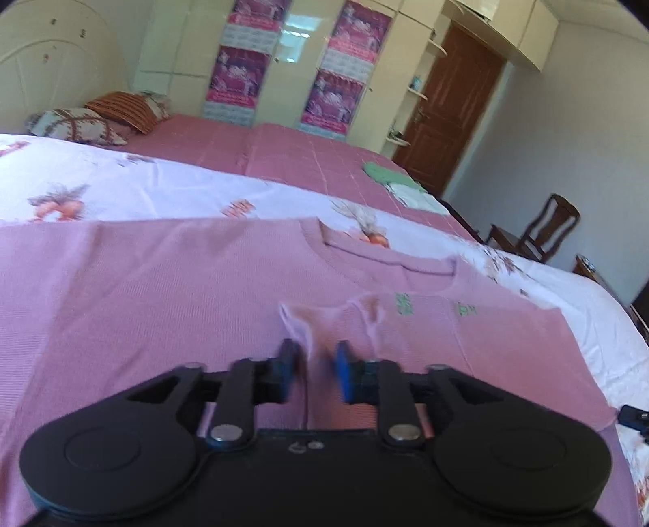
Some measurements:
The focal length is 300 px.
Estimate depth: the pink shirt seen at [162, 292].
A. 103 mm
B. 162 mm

B

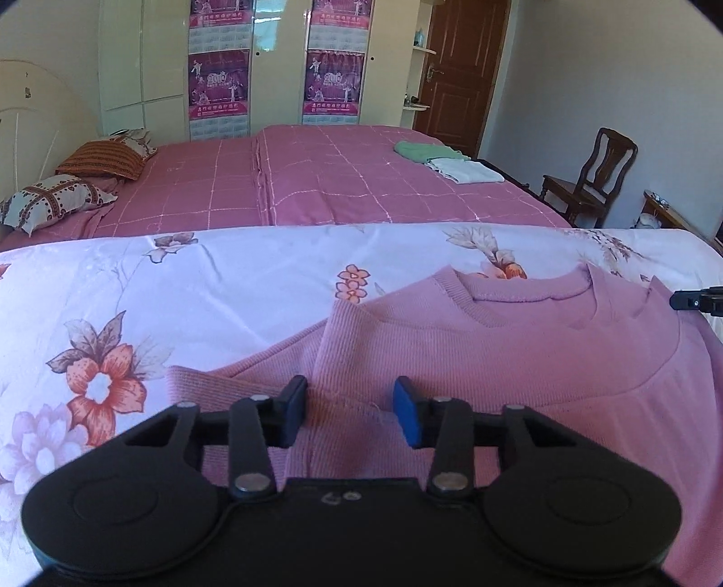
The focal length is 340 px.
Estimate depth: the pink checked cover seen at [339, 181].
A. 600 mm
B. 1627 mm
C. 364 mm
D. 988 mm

D

